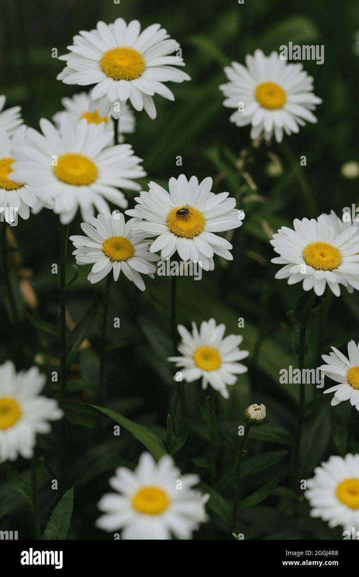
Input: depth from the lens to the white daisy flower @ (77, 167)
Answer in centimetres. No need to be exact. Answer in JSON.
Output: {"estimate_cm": 47}
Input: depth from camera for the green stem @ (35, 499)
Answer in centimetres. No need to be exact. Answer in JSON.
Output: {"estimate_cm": 50}
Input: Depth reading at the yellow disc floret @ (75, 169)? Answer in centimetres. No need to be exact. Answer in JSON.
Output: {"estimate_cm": 47}
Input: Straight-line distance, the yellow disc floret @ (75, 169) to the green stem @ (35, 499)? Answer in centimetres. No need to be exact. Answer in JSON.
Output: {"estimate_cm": 18}
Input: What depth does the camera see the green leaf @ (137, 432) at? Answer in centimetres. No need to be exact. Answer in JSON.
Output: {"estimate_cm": 52}
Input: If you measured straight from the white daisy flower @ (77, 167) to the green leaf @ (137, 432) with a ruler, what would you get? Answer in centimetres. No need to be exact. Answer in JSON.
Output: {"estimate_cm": 16}
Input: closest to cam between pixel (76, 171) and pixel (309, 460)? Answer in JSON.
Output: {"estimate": "pixel (76, 171)"}
